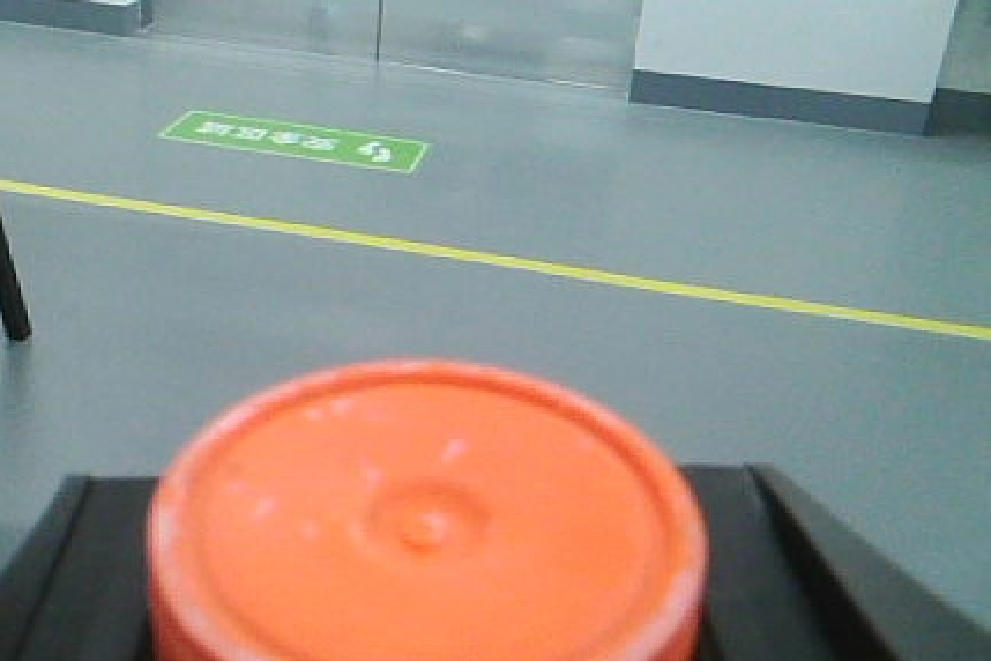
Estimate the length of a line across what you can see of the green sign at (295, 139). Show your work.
Physical size ≈ 75.2 cm
Edge pixels: (173, 122), (420, 158)
Size in pixels = √((420 - 173)² + (158 - 122)²) = 250 px
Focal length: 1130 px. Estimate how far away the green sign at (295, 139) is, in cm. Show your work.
Depth = focal length · physical size / size in pixels = 1130 · 75.2 / 250 = 339.9 cm
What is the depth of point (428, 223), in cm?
281.9
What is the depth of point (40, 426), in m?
1.90
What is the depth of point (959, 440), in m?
2.06
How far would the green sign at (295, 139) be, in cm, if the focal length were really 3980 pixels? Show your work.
Depth = focal length · physical size / size in pixels = 3980 · 75.2 / 250 = 1197.2 cm
